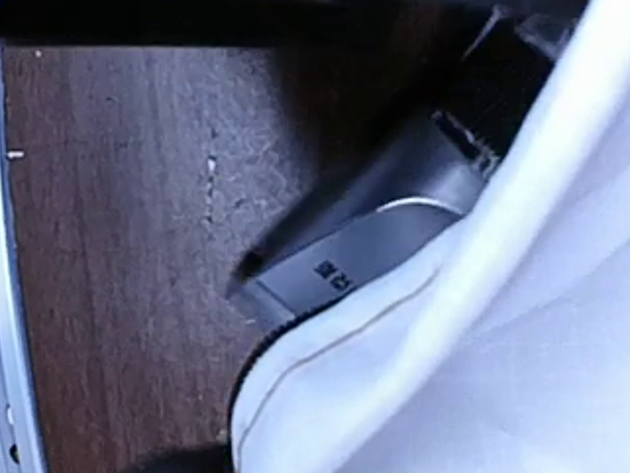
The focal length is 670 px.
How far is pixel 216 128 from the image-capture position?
0.175m

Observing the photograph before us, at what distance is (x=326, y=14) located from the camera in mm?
121

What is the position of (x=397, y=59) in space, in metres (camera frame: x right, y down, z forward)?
(0.021, -0.043, 0.159)

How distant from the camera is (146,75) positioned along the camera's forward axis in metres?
0.177

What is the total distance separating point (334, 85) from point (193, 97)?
0.039 metres

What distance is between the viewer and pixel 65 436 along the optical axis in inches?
8.45

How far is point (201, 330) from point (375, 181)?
9.0cm

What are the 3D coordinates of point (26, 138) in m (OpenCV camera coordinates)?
(-0.090, -0.029, 0.192)

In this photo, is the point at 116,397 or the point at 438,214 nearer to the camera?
the point at 438,214

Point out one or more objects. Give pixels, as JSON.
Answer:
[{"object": "pouch", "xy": [617, 269]}]

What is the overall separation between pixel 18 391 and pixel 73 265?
5.8 centimetres

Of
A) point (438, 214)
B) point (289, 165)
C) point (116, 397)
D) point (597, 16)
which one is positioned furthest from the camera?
point (116, 397)

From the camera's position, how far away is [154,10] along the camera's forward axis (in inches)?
4.24

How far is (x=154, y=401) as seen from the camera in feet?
0.657

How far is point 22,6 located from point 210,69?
7.6 cm

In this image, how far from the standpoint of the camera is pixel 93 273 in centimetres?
19.6

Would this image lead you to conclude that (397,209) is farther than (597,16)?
Yes

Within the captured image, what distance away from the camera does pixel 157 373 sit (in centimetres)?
19.7
